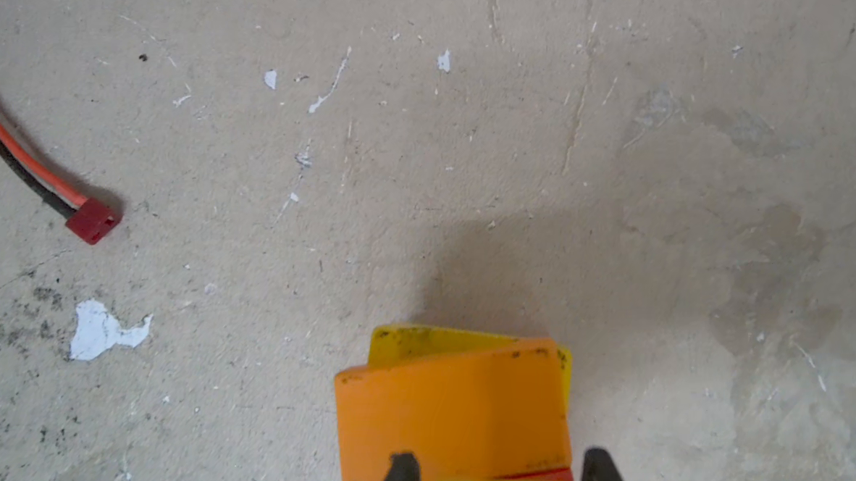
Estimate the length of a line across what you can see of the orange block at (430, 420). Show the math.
True size ≈ 5.7 cm
Endpoints: (338, 433), (564, 402)
Size in the image = √((564 - 338)² + (433 - 402)²) = 228 px
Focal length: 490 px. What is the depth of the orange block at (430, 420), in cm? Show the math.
Depth = focal length × true size / size in the image = 490 × 5.7 / 228 = 12.2 cm
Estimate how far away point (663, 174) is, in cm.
19.2
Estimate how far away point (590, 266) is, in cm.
18.6
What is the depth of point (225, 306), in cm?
18.6
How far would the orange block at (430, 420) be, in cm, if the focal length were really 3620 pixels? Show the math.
Depth = focal length × true size / size in the image = 3620 × 5.7 / 228 = 90.5 cm
